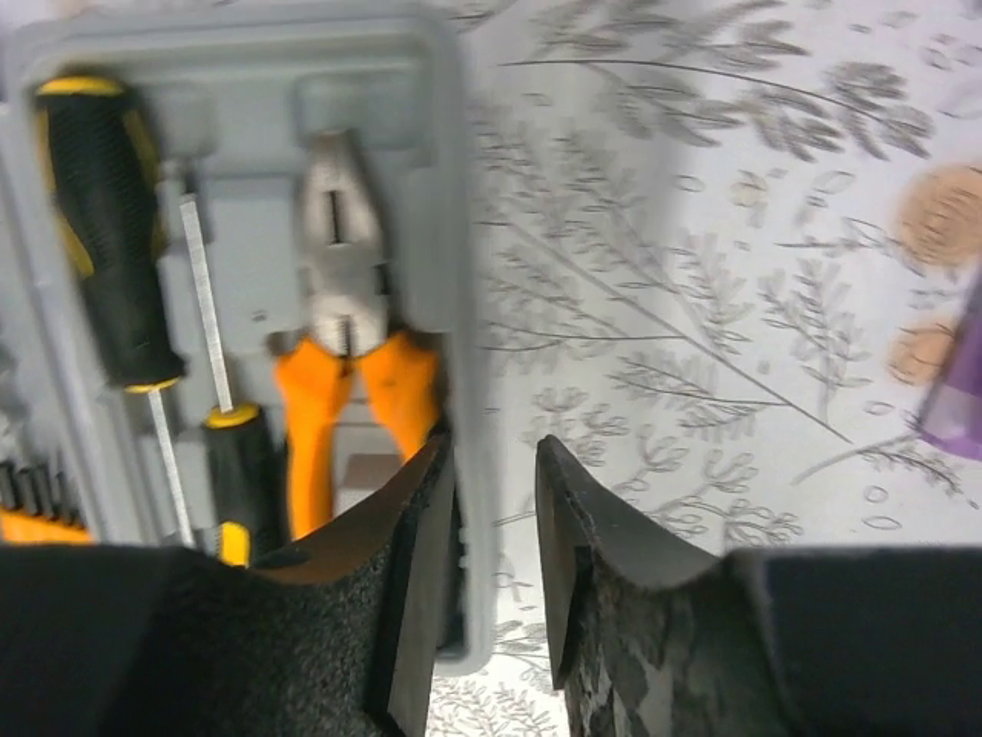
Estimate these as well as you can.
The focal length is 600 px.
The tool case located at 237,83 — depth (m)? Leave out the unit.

0.169

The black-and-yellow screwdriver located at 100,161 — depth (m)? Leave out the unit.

0.155

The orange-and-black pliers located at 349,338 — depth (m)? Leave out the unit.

0.171

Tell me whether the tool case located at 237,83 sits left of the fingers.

Yes.

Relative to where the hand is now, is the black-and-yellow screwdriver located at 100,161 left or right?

left

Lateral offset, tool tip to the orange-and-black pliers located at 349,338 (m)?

0.041 to the left

